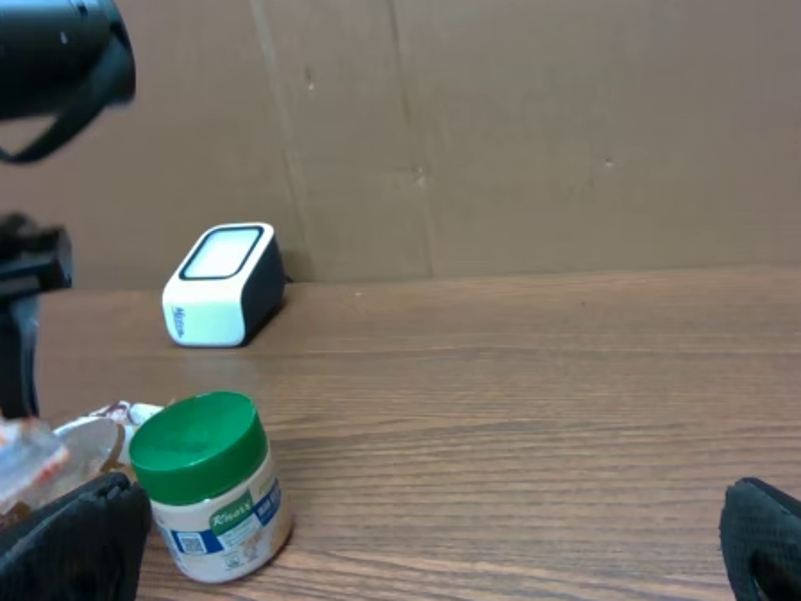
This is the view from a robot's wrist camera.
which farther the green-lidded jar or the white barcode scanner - the white barcode scanner
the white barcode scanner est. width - 118 mm
